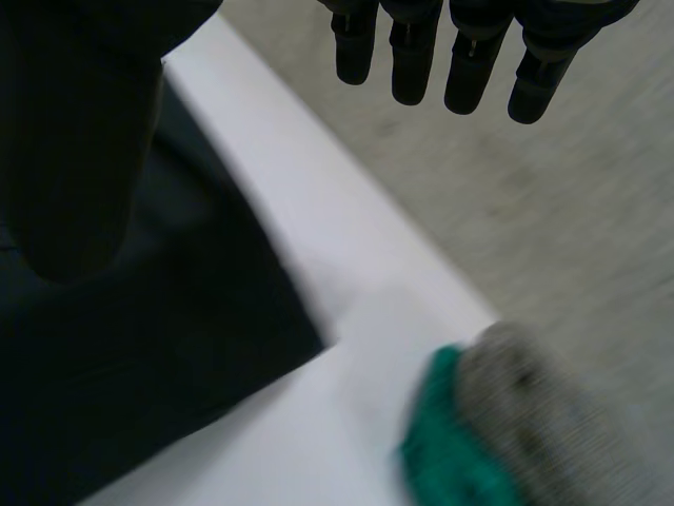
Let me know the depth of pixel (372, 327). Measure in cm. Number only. 37.2
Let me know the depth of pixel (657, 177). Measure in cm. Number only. 51.5
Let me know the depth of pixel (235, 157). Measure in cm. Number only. 39.9
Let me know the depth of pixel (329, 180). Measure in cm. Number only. 52.3
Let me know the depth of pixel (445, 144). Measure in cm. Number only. 60.0
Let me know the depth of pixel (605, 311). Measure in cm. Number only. 58.3
